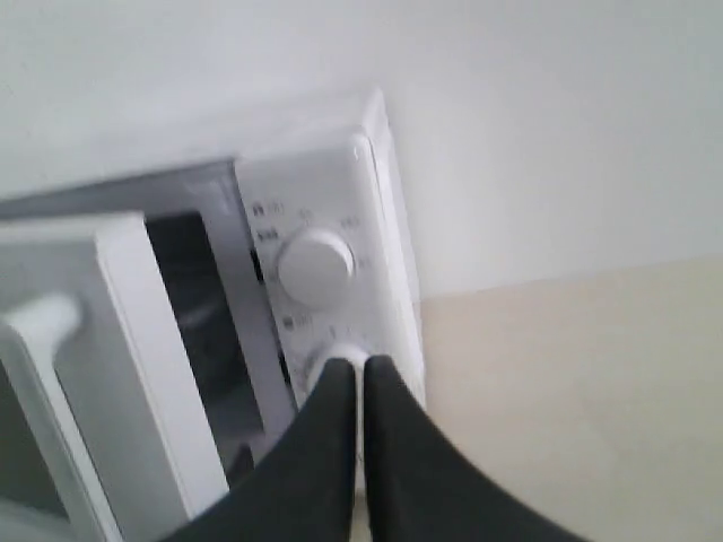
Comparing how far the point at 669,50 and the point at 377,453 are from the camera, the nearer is the point at 377,453.
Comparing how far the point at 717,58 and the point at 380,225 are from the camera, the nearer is the point at 380,225.
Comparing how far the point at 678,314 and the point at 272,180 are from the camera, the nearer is the point at 272,180.
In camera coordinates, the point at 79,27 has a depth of 63cm.
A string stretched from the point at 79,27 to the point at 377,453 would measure 69cm.
